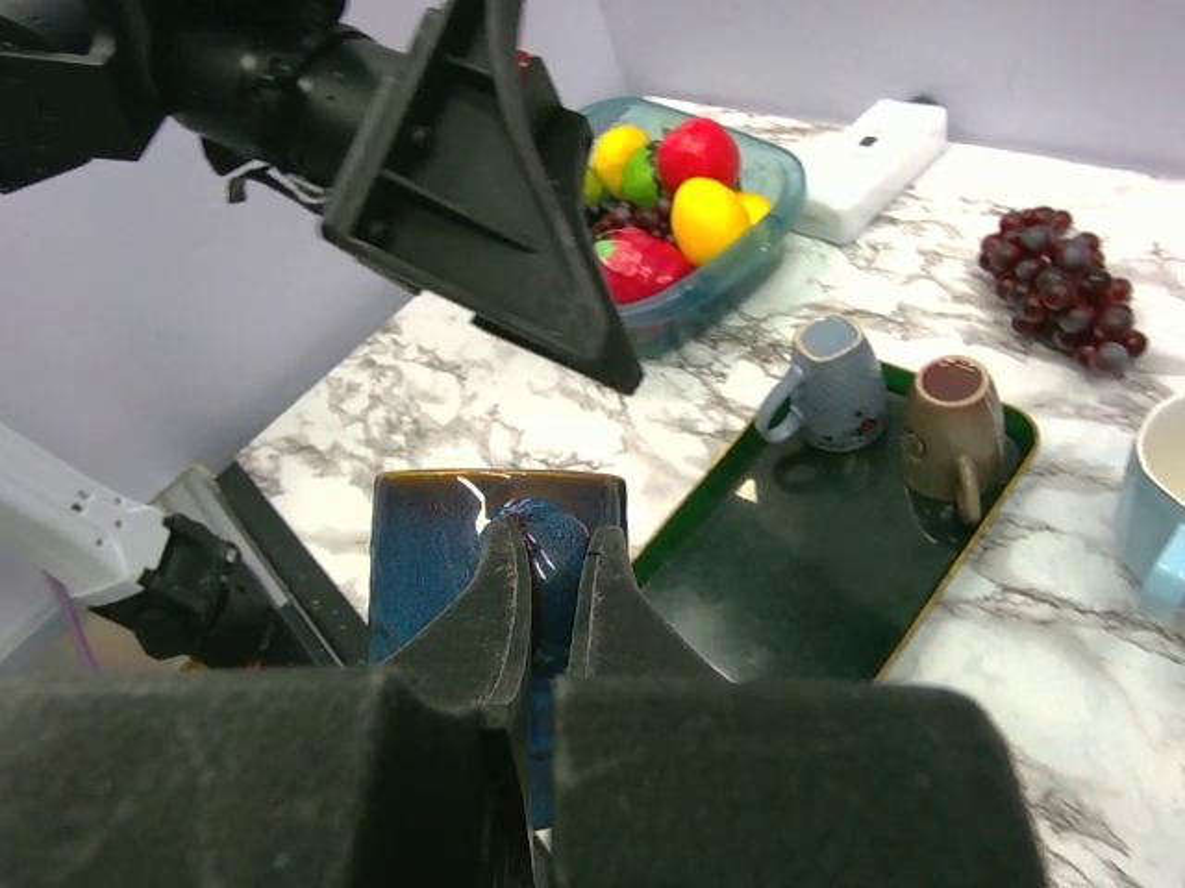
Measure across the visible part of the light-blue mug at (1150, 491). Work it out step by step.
Physical span ~ 10.1 cm
Edge pixels: (1150, 413), (1150, 616)
Span in the image = 616 - 413 = 203 px
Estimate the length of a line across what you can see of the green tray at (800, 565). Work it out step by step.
Physical span ~ 18.0 cm
Edge pixels: (741, 437), (939, 595)
Span in the image = sqrt((939 - 741)**2 + (595 - 437)**2) = 253 px
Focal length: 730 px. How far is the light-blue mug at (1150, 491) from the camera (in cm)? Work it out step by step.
Distance from the camera = focal length * physical span / span in the image = 730 * 10.1 / 203 = 36.3 cm
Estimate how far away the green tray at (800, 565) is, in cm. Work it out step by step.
Distance from the camera = focal length * physical span / span in the image = 730 * 18.0 / 253 = 51.9 cm
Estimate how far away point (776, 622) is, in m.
0.481
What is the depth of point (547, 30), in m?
0.895
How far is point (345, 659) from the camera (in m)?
0.590
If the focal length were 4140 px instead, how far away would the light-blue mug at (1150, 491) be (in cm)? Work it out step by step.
Distance from the camera = focal length * physical span / span in the image = 4140 * 10.1 / 203 = 206.0 cm
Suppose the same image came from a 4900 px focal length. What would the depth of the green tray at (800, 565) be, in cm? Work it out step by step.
Distance from the camera = focal length * physical span / span in the image = 4900 * 18.0 / 253 = 348.6 cm
